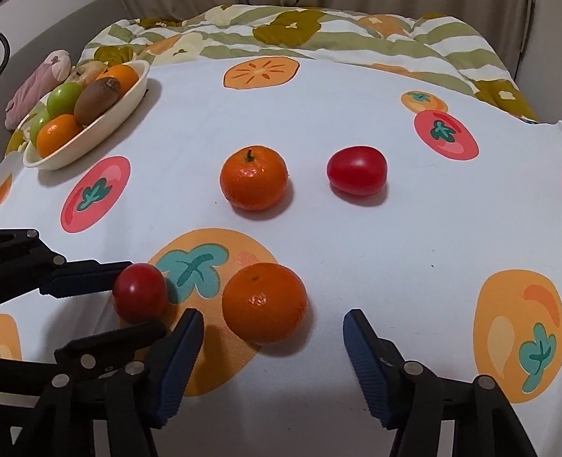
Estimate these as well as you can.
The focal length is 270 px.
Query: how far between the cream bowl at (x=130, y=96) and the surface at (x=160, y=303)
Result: As the crow flies, the cream bowl at (x=130, y=96) to the surface at (x=160, y=303) is 220 mm.
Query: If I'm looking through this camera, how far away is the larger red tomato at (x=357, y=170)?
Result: The image puts the larger red tomato at (x=357, y=170) at a depth of 143 mm.
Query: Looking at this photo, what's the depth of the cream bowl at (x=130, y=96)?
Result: Measured from the camera, the cream bowl at (x=130, y=96) is 221 mm away.
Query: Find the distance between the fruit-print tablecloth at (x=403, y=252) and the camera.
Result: Relative to the camera, the fruit-print tablecloth at (x=403, y=252) sits at a depth of 137 mm.
